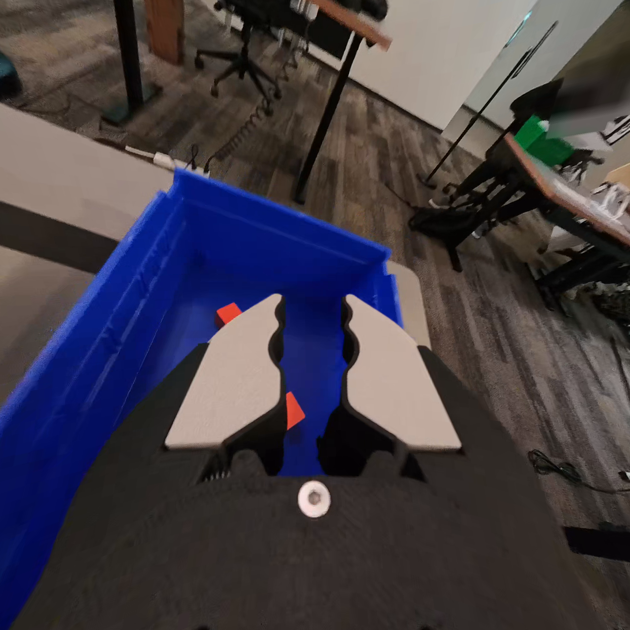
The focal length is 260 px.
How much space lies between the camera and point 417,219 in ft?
6.886

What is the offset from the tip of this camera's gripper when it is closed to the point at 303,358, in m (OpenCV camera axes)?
(-0.012, 0.056, 0.145)

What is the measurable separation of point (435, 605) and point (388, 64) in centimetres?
454.7

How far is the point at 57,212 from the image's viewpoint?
26.8 centimetres

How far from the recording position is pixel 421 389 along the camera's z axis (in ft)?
0.253

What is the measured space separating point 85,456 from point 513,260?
3184 mm

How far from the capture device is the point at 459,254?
2.163 m

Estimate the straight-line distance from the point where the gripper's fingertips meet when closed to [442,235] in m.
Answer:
2.271

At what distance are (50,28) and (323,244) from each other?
2678 mm

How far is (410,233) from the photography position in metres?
2.036

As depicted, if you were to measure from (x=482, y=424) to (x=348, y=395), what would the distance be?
35 mm

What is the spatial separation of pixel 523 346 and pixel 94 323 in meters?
2.299

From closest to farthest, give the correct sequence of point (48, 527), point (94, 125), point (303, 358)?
1. point (48, 527)
2. point (303, 358)
3. point (94, 125)

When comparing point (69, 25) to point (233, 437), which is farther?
point (69, 25)

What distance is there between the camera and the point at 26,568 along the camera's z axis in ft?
0.441

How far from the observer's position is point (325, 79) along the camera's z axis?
3130 mm

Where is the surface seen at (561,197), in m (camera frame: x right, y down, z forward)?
(1.306, -0.625, 1.400)

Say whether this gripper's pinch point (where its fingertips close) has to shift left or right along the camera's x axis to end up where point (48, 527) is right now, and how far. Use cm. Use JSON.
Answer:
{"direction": "left", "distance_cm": 14.6}

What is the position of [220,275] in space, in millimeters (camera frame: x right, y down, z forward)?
(-108, -46, 303)

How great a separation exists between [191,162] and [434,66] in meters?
3.543

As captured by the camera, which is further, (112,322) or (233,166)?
(233,166)

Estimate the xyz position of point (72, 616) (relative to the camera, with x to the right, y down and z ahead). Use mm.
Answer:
(-34, 42, 37)

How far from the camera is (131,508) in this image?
0.051 metres

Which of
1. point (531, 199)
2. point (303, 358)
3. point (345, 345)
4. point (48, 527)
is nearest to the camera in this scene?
point (345, 345)

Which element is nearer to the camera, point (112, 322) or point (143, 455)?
point (143, 455)

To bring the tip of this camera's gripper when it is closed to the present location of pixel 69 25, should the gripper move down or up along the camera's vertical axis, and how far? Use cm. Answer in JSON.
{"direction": "up", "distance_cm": 184.5}

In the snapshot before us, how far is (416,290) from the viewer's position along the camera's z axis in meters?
0.433
